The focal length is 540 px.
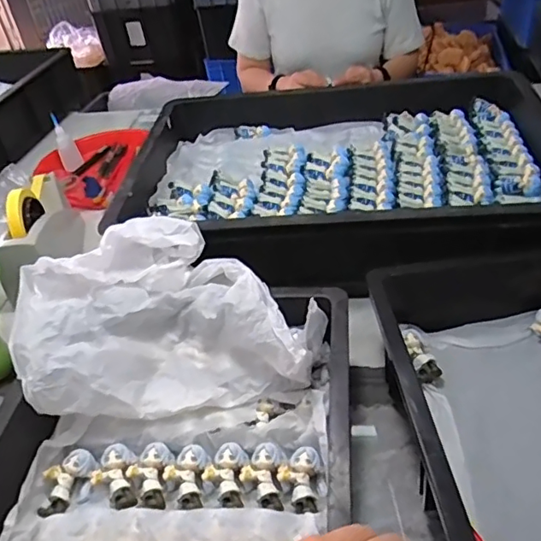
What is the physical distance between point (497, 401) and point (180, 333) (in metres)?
0.32

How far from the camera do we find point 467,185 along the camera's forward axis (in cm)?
68.2

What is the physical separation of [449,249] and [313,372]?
213 millimetres

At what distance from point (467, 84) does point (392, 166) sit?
0.20 m

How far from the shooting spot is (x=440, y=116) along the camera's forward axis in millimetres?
832

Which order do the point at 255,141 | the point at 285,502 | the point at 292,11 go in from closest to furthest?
the point at 285,502
the point at 255,141
the point at 292,11

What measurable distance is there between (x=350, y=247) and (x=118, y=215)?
28.7 cm

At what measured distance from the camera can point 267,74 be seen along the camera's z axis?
1.25 metres

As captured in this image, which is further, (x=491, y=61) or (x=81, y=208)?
(x=491, y=61)

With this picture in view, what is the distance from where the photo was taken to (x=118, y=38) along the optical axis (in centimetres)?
223.7

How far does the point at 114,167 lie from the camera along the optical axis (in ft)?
3.27

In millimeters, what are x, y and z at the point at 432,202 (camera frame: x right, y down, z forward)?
(202, -85, 671)

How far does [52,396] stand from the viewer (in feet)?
1.60

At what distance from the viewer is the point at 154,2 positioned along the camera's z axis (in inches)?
83.24

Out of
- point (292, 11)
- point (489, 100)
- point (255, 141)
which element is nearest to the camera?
point (489, 100)

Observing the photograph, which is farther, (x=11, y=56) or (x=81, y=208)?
(x=11, y=56)

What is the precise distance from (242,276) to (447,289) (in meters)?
0.25

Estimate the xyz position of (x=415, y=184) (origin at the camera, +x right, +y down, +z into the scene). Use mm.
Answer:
(190, -112, 706)

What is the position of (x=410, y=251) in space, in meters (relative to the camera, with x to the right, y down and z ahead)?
(0.166, -0.022, 0.639)

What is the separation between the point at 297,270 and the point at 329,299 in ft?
0.45

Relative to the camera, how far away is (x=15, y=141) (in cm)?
107.2

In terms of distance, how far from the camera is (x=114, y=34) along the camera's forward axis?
222.8 centimetres

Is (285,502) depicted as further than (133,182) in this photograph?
No
